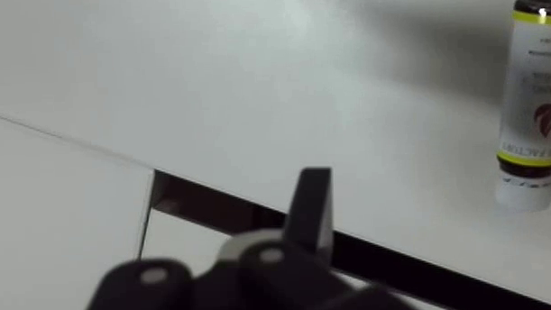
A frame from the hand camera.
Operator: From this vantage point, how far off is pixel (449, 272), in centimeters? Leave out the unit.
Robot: 28.8
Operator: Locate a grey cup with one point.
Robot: Grey cup not visible.
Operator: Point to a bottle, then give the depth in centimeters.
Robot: (540, 81), 22.3 centimeters
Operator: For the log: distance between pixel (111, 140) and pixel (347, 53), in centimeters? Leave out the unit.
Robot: 11.6
